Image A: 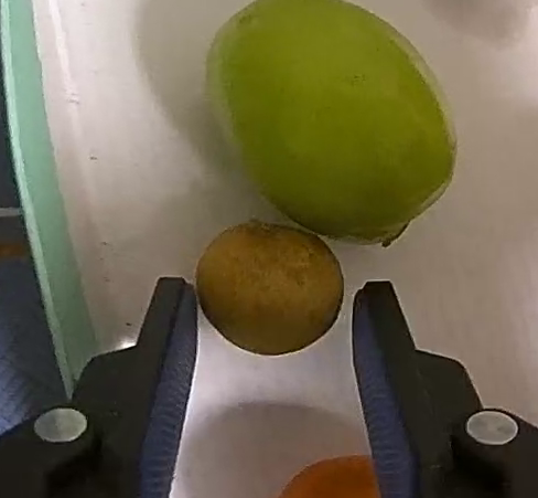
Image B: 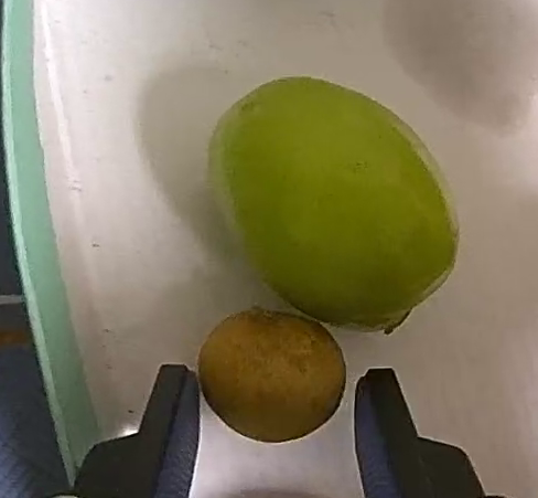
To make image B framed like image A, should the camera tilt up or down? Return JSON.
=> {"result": "down"}
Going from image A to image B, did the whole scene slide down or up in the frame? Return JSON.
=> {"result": "down"}
